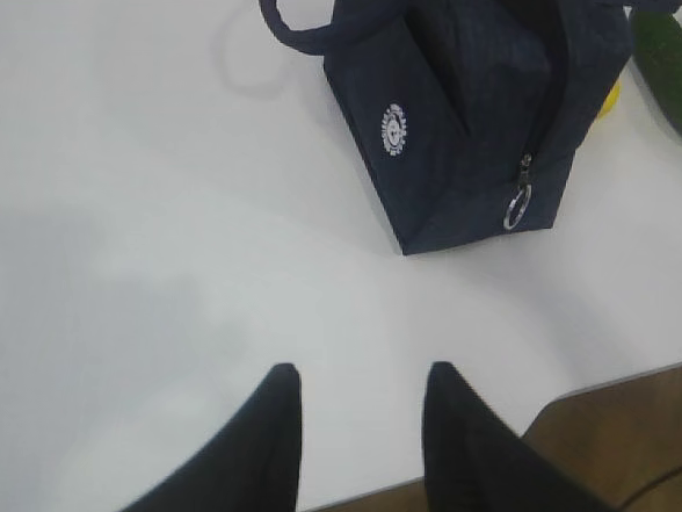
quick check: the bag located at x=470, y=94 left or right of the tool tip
Right.

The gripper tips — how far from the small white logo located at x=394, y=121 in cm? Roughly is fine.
About 29 centimetres.

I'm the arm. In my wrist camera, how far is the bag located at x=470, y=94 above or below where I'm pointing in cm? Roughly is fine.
Up: 4 centimetres.

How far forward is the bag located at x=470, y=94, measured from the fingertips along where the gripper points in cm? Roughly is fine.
About 22 centimetres.

